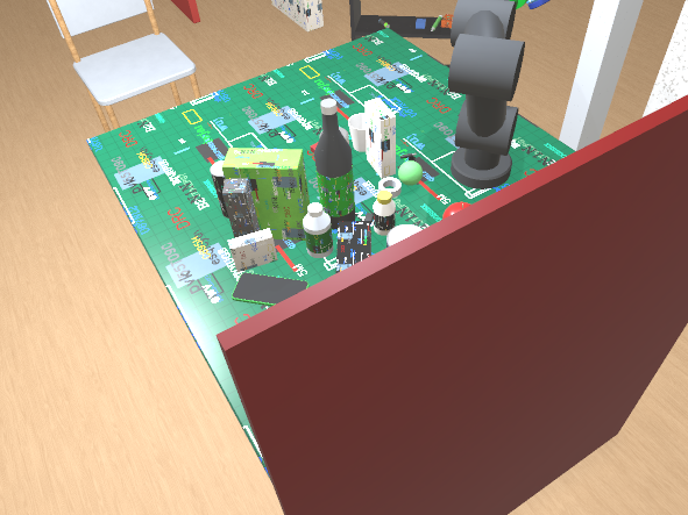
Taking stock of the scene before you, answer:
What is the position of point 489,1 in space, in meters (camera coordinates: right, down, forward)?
(0.303, -0.533, 1.240)

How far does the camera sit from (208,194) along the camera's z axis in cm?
141.6

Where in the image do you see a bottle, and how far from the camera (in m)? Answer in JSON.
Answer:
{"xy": [334, 169], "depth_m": 1.184}

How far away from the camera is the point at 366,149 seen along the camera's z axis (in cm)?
148.5

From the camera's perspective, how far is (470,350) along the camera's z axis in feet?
2.64

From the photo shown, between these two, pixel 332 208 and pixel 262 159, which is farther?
pixel 332 208

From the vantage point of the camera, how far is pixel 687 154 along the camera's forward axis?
0.78 metres

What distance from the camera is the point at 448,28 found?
2591 mm

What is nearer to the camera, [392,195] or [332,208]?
[332,208]

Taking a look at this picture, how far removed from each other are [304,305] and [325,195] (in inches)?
28.55

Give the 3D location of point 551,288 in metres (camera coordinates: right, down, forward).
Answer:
(0.285, 0.043, 0.821)

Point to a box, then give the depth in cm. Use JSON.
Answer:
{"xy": [381, 137], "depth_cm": 132.8}

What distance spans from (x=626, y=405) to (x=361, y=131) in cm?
102.3

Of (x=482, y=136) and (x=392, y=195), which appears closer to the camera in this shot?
(x=482, y=136)

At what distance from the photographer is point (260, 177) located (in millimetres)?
1172

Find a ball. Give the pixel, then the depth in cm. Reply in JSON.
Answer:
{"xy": [410, 172], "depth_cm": 135.4}

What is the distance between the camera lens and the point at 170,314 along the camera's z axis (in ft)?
7.31

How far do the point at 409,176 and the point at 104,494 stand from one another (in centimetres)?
132.3

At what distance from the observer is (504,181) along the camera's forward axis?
1.38m

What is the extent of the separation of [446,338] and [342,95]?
3.563 ft
